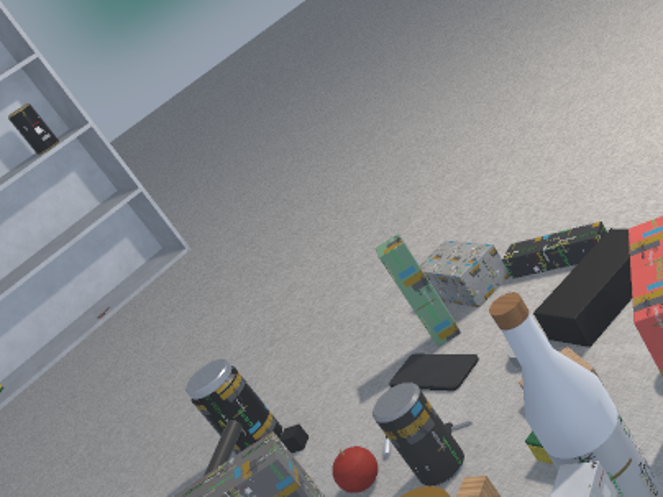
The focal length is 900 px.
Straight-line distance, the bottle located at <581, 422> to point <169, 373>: 4.2 feet.
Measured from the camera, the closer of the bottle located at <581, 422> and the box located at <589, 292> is the bottle.
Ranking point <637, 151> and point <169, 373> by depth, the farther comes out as point <169, 373>.
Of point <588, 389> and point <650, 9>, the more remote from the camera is point <650, 9>.
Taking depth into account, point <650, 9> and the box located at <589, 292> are 4.1 feet apart.
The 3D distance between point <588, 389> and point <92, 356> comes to 5.7 feet.
